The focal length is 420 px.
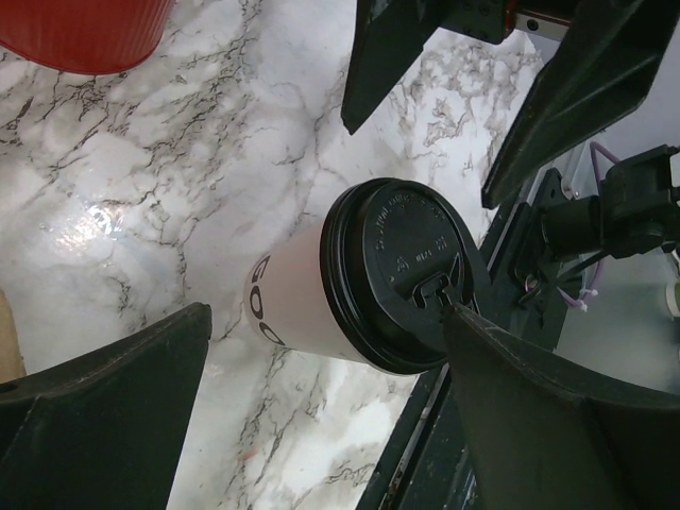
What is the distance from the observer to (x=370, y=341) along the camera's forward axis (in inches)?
6.49

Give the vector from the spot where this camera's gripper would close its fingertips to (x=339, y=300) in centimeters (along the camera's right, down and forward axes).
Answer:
(0.5, -0.3, 1.3)

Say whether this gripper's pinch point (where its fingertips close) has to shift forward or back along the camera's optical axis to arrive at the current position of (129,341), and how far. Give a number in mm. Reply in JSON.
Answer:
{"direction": "back", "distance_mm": 45}

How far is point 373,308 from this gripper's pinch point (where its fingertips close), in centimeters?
2.1

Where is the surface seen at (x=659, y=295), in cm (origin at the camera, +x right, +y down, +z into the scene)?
(54.6, 6.2, 71.0)

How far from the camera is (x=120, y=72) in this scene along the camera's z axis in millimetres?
237

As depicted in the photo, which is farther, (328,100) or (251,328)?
(328,100)

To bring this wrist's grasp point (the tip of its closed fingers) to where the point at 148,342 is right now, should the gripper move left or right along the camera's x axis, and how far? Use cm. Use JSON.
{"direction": "left", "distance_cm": 4.2}

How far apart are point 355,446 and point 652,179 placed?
0.362 meters

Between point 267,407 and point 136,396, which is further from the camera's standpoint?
point 267,407

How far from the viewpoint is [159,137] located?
0.244m

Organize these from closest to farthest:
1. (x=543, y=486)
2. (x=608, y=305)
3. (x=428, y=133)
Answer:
(x=543, y=486)
(x=428, y=133)
(x=608, y=305)

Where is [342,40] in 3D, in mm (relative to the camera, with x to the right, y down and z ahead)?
(0, -187, 352)

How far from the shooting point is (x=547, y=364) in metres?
0.088

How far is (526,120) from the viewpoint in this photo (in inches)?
6.01

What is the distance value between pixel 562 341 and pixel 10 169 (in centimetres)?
52.4

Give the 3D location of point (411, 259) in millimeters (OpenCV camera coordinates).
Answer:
(29, 0, 176)

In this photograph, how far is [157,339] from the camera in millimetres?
107

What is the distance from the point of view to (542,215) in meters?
0.485

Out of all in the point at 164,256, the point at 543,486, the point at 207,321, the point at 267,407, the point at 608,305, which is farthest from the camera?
the point at 608,305

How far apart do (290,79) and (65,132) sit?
159 mm

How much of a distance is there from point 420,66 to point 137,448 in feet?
1.362

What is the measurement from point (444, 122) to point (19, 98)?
0.347 meters

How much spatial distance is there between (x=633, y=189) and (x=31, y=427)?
0.475m

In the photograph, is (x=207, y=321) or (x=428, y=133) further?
(x=428, y=133)

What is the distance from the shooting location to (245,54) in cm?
29.1

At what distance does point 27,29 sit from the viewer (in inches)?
7.66
